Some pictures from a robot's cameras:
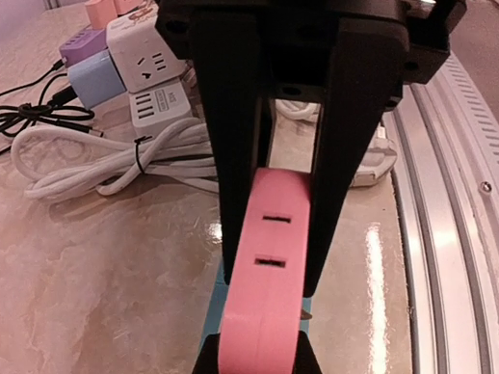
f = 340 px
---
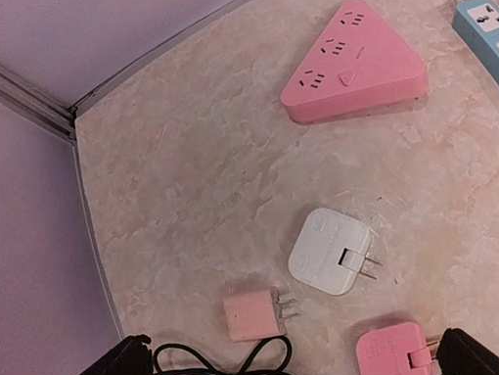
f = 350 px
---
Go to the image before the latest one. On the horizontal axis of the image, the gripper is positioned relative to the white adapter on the right.
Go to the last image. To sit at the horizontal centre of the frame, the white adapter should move left.
